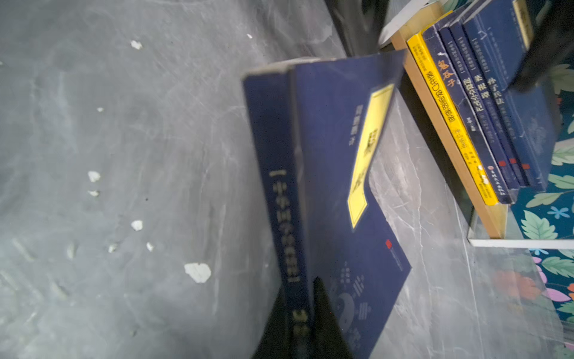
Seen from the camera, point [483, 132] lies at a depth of 8.6 in.
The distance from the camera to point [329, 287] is 4.9 in.
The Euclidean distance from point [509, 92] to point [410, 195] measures 5.0 in.
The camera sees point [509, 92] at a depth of 7.6 in.
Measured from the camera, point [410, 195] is 9.0 in away.
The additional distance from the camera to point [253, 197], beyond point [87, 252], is 1.7 in.
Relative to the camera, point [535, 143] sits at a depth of 8.4 in.
